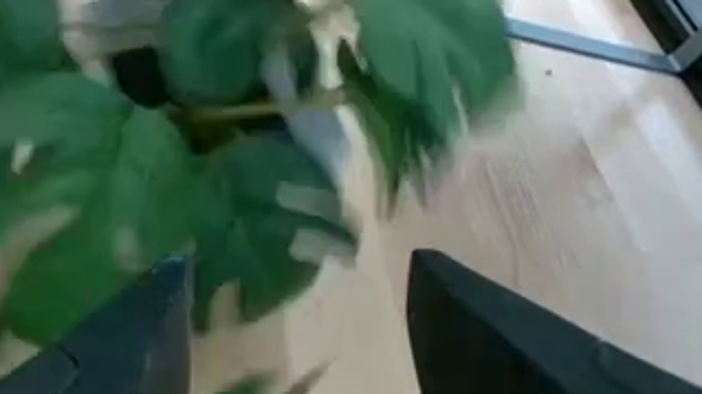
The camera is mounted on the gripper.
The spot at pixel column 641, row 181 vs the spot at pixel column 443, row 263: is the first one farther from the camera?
Yes.

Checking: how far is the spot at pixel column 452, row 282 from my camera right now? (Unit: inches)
About 3.8 inches.

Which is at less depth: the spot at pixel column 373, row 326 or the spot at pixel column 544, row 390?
The spot at pixel column 544, row 390.

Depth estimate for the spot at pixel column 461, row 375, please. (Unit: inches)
About 3.6 inches.

